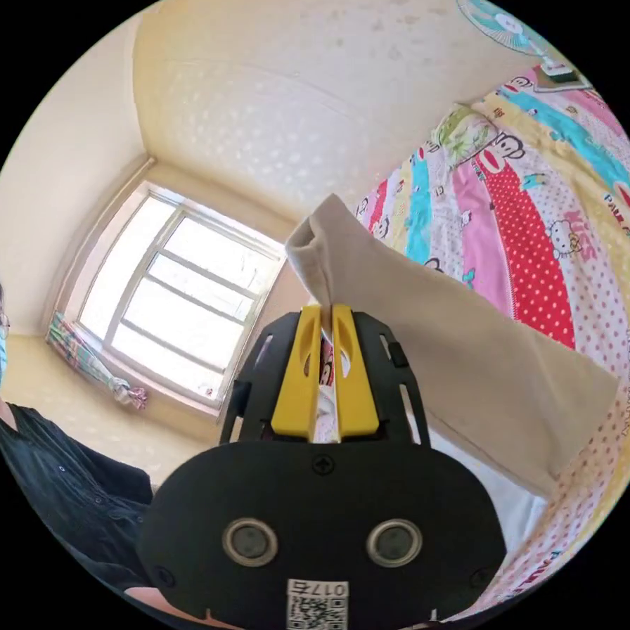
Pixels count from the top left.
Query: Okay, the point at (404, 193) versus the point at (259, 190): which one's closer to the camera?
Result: The point at (404, 193)
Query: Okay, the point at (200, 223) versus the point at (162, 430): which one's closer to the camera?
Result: The point at (162, 430)
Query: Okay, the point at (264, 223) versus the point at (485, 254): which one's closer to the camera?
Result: The point at (485, 254)
